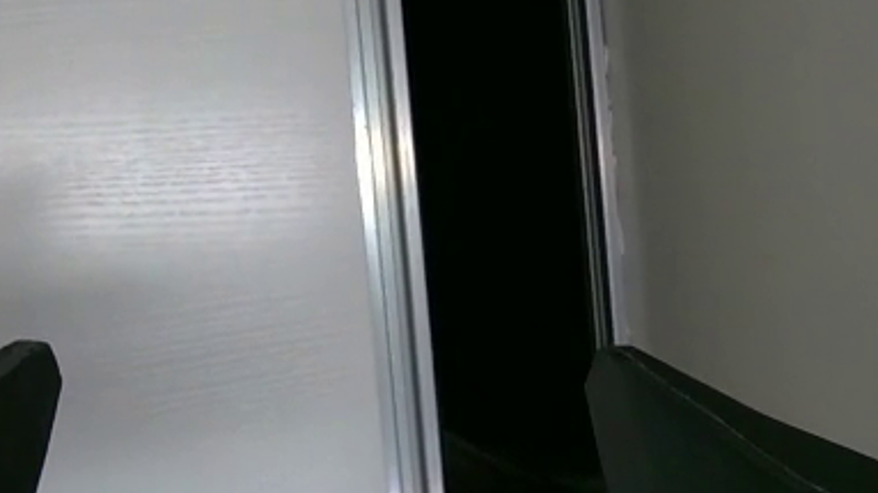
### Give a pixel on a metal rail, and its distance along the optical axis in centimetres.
(379,241), 49.2cm

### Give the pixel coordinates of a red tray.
I can't spot any red tray.

